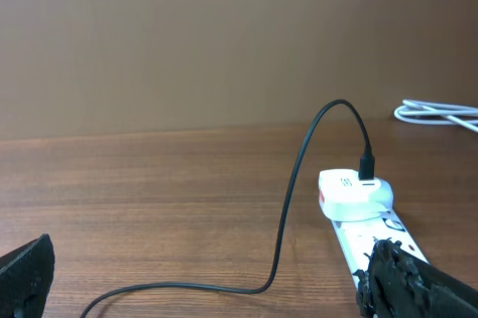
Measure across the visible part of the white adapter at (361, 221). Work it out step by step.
Physical size ≈ 6.2 cm
Edges: (336, 233), (393, 207)
Size in pixels = √((393 − 336)² + (233 − 207)²) = 63 px
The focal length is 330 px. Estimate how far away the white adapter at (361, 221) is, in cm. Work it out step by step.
Depth = focal length × physical size / size in pixels = 330 × 6.2 / 63 = 32.5 cm
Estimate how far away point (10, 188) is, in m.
0.494
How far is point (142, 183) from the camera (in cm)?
47.7
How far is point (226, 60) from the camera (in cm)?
58.3
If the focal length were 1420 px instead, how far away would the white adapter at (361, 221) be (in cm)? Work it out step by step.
Depth = focal length × physical size / size in pixels = 1420 × 6.2 / 63 = 139.7 cm
